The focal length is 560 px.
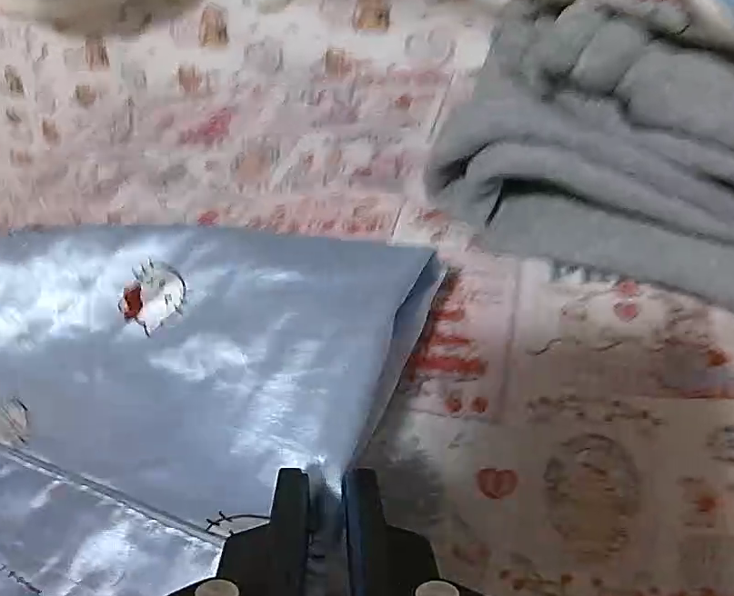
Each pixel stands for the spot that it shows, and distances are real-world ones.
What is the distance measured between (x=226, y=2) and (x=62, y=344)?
31.1cm

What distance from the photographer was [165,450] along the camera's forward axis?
145 millimetres

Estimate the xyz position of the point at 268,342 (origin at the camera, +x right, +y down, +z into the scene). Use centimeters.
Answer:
(-2.8, 1.3, 16.0)

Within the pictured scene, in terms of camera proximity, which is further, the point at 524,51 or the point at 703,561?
the point at 524,51

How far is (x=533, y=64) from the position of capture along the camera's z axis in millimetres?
207

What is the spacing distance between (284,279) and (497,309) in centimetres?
7.1

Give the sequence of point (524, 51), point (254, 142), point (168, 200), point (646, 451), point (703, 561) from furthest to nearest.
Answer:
1. point (254, 142)
2. point (168, 200)
3. point (524, 51)
4. point (646, 451)
5. point (703, 561)

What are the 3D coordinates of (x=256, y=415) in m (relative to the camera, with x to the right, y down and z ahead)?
(-0.030, 0.032, 0.147)

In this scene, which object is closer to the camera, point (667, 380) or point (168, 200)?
point (667, 380)

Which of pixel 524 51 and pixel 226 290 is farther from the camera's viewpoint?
pixel 524 51

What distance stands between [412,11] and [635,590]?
0.363 metres

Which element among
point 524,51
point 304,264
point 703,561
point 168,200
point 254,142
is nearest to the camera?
point 703,561

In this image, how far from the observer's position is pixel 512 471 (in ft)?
0.467

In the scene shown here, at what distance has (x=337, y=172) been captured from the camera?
0.887ft

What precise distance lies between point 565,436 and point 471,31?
0.302 metres

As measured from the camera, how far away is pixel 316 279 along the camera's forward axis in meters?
0.171

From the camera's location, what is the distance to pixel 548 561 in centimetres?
12.2

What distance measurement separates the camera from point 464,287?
197 millimetres

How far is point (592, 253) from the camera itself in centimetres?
18.8

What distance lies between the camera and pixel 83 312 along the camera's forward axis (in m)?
0.194

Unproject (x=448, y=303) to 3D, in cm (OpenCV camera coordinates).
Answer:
(2.8, 0.2, 19.2)

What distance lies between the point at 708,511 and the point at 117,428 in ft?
0.565

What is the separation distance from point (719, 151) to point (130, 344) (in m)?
0.212
